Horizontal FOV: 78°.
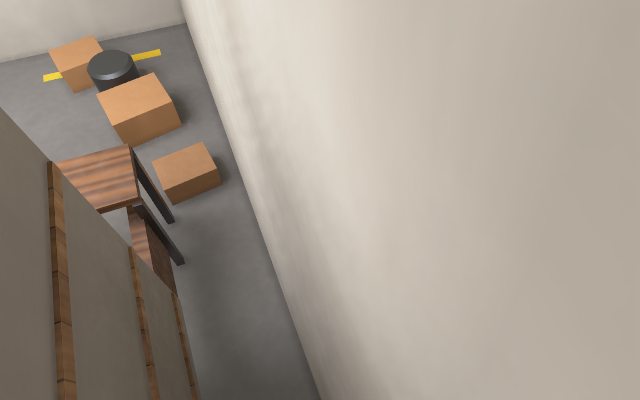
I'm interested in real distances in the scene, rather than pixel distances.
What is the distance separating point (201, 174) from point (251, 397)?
1.136m

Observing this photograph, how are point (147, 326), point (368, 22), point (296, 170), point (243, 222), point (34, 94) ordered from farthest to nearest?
point (34, 94) → point (243, 222) → point (147, 326) → point (296, 170) → point (368, 22)

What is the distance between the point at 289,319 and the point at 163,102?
4.777ft

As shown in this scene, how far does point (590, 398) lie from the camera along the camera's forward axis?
13.2 centimetres

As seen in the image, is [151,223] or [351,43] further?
[151,223]

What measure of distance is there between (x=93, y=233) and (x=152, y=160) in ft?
5.223

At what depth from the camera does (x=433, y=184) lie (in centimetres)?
18.7

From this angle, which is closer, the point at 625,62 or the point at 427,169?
the point at 625,62

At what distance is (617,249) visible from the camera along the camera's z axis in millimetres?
105

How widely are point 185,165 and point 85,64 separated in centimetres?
112.2

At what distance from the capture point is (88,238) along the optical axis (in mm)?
864

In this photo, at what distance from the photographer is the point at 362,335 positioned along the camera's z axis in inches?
17.88

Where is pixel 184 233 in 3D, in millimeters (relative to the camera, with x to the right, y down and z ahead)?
(-731, 181, 2130)

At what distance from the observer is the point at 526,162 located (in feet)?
0.413

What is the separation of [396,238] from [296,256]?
0.617 meters

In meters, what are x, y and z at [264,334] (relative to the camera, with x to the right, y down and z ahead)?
(-0.261, 0.633, 1.860)

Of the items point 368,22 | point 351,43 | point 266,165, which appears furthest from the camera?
point 266,165

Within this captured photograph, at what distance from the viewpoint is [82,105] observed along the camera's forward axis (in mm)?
2612

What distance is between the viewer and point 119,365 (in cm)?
80.8

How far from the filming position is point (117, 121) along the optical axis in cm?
225.1

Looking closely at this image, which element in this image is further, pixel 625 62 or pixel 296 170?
pixel 296 170

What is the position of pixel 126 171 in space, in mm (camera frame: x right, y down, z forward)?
(-764, -112, 1559)

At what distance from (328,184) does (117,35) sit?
3.246 metres
